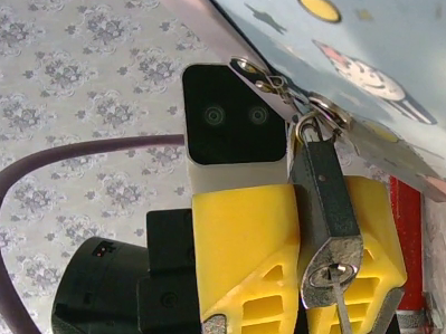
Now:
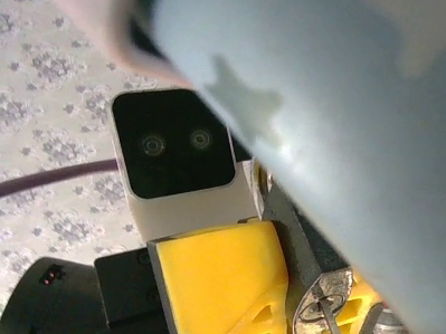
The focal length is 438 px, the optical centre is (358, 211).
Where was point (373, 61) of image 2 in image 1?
out of view
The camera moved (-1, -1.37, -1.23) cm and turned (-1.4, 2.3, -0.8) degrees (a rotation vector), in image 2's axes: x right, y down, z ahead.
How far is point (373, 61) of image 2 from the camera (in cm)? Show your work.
In image 1: out of view, so can't triangulate
Depth by eye: about 4.4 cm
